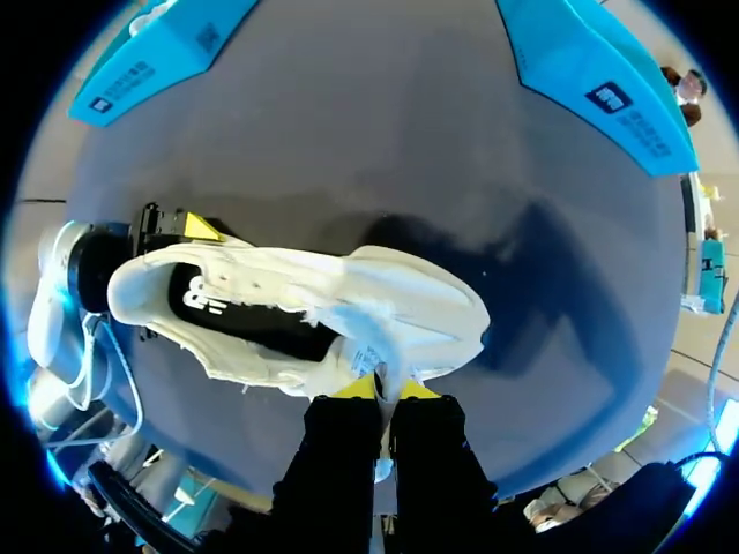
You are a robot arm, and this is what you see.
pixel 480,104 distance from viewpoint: 7.5 inches
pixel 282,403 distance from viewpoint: 8.7 inches
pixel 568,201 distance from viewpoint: 8.3 inches
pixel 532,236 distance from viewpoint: 8.4 inches
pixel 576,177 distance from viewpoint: 8.2 inches
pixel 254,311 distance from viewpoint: 6.7 inches
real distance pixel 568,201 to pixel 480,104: 5.8 inches
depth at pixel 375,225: 8.0 inches
